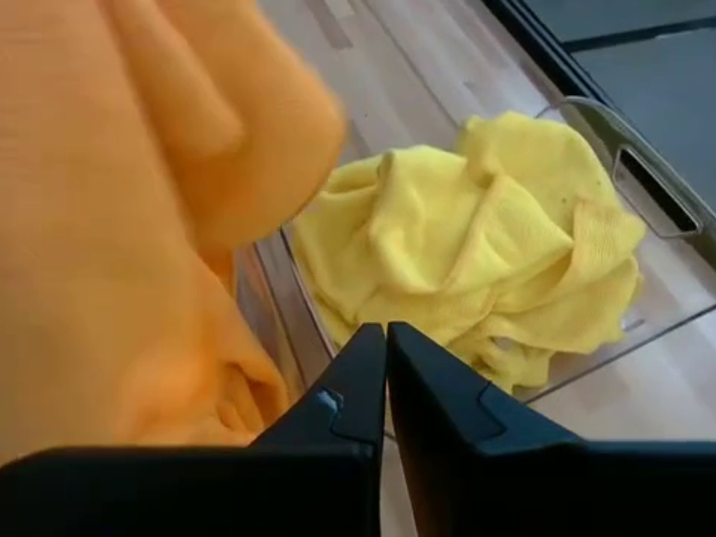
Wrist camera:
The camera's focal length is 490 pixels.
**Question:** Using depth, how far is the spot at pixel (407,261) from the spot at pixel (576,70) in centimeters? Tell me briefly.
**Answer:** About 36.8 centimetres.

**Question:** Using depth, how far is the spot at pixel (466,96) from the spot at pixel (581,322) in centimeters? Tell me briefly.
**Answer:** About 28.8 centimetres.

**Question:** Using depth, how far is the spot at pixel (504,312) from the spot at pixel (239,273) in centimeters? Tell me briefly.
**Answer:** About 19.5 centimetres.

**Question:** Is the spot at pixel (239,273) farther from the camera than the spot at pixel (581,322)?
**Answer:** yes

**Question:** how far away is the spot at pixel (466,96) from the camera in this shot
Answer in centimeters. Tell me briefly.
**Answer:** Roughly 49.2 centimetres.

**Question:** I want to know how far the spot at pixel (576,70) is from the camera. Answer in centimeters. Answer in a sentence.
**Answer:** It's roughly 50.4 centimetres from the lens.

